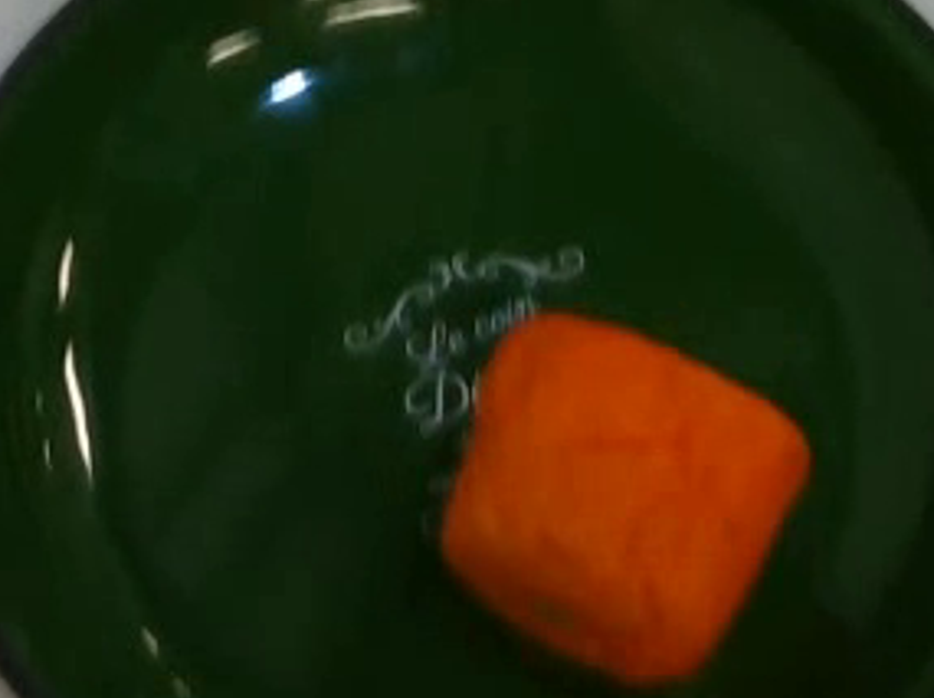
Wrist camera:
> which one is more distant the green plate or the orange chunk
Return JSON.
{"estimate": "green plate"}
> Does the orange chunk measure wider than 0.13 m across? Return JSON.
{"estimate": false}
